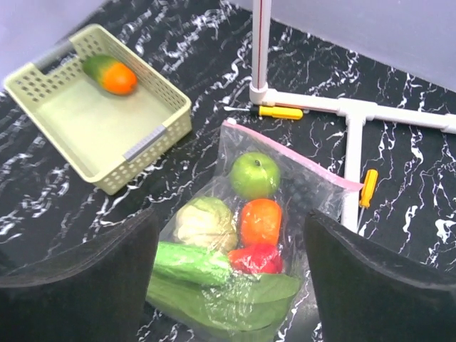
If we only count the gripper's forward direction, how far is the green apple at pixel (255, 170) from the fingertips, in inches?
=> About 8.7 inches
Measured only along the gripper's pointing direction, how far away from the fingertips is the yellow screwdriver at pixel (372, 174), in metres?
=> About 0.249 metres
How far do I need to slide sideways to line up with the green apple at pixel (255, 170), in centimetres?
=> 3.7 centimetres to the right
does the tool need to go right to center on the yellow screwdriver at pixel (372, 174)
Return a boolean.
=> True
